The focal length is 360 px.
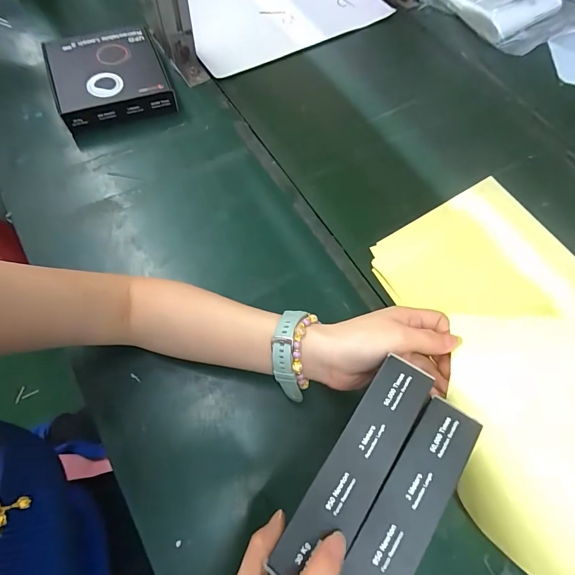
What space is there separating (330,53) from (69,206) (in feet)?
1.672

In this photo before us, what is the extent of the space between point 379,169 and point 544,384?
34.5 cm

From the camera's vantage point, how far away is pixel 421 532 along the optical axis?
0.213m

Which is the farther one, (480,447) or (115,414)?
(115,414)

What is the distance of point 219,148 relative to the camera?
0.513 m

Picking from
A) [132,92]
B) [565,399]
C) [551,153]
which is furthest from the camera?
[551,153]

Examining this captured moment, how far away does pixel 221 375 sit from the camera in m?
0.393

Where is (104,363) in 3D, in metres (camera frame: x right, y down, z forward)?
(-0.191, 0.079, 0.372)

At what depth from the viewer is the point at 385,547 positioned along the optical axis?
0.682 feet

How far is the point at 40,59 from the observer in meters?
0.614

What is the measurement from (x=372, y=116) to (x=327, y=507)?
547 mm

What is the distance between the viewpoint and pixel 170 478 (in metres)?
0.354

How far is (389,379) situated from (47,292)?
0.274m

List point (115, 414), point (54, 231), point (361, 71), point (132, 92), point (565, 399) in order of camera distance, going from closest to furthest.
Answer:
point (565, 399) < point (115, 414) < point (54, 231) < point (132, 92) < point (361, 71)

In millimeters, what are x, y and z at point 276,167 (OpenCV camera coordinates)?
(-16, -171, 508)

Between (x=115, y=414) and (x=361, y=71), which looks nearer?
(x=115, y=414)

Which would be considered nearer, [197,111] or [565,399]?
[565,399]

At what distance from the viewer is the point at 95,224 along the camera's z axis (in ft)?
1.486

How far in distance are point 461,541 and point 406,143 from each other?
508mm

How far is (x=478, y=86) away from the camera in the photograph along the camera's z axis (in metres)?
0.610

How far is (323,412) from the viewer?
377mm

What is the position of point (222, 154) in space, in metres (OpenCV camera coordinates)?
(-0.093, -0.190, 0.508)

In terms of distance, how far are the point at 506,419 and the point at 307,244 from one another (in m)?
0.281
